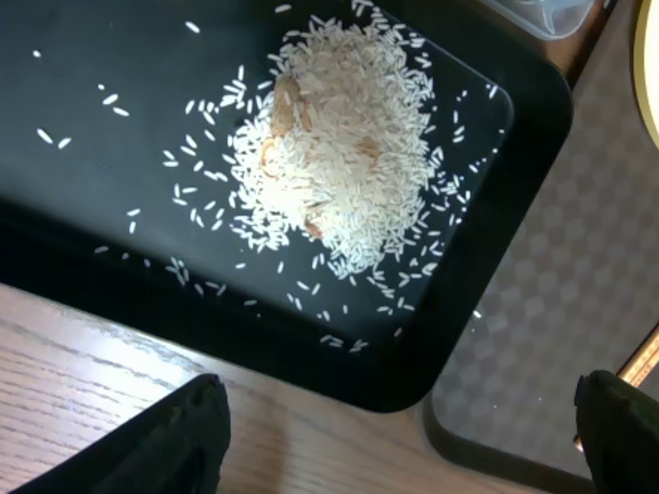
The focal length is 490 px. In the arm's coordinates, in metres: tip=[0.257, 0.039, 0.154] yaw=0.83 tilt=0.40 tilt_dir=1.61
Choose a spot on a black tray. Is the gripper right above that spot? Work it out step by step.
Black tray: at (20, 216)
Spot straight below the gripper: (307, 237)
Error right in the image: about -0.127 m
Error up in the image: about 0.016 m
Image right, in the arm's axes = (cos(yaw), sin(yaw)) = (cos(0.83), sin(0.83)) = (0.675, 0.738)
Image up, in the arm's axes = (-sin(yaw), cos(yaw)) = (-0.738, 0.675)
Move = error right * image right + error up * image up = -0.127 * (0.675, 0.738) + 0.016 * (-0.738, 0.675) = (-0.098, -0.083) m
Target = tip + move = (0.257, 0.039) + (-0.098, -0.083) = (0.159, -0.044) m
Length of the move = sqrt((-0.098)^2 + (-0.083)^2) = 0.128 m
Lined up (within 0.02 m)? 0.128 >= 0.02, so no
